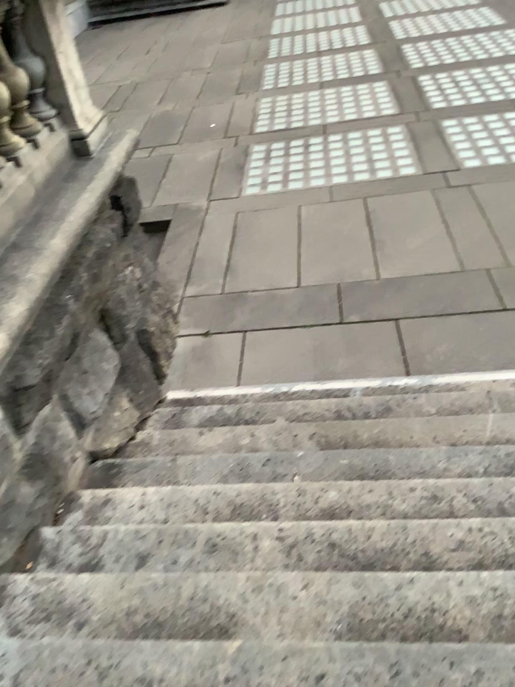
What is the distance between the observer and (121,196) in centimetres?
395

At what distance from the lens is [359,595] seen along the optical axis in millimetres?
2041

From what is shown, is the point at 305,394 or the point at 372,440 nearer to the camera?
the point at 372,440

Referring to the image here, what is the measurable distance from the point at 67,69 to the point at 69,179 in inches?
28.3

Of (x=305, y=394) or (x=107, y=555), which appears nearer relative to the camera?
(x=107, y=555)

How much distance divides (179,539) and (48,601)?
22.5 inches

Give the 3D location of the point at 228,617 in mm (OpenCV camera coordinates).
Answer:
(-99, 987, 1994)

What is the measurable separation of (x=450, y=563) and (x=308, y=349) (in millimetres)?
2633

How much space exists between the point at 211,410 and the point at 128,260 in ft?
3.92

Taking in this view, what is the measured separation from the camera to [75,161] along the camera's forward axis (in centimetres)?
348

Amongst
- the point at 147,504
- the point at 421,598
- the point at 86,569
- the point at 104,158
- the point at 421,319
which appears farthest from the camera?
the point at 421,319

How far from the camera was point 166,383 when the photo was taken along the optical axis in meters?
4.45

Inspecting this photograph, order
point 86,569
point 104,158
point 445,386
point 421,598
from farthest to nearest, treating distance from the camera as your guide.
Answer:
point 445,386 → point 104,158 → point 86,569 → point 421,598

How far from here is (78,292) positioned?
119 inches

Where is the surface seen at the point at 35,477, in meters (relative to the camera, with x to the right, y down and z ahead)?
(-1.02, 0.65, 2.61)

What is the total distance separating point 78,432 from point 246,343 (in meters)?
2.02

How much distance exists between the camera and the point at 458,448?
10.0 ft

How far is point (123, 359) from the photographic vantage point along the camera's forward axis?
12.3ft

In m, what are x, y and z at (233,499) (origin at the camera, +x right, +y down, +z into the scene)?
(-0.11, 0.79, 2.75)

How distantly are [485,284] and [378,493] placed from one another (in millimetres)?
2907

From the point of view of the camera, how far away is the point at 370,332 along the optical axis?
4711 millimetres

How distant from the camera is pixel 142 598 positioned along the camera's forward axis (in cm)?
215
